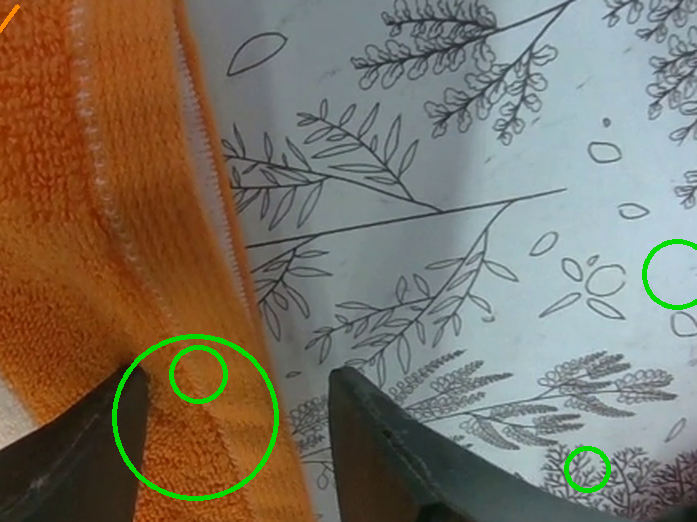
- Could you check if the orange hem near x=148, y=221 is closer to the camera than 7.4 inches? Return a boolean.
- true
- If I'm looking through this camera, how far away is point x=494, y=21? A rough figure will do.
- about 5 inches
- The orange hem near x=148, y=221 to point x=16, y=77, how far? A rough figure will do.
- about 1 inch
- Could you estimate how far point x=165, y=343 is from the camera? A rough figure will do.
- about 5 inches
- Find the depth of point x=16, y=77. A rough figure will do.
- about 4 inches
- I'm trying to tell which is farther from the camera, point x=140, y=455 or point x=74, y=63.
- point x=140, y=455
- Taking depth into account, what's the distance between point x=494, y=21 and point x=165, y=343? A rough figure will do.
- about 3 inches
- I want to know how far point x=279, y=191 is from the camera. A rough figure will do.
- about 5 inches
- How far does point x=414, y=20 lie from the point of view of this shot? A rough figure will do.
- about 5 inches
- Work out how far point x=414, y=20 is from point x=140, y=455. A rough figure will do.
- about 4 inches
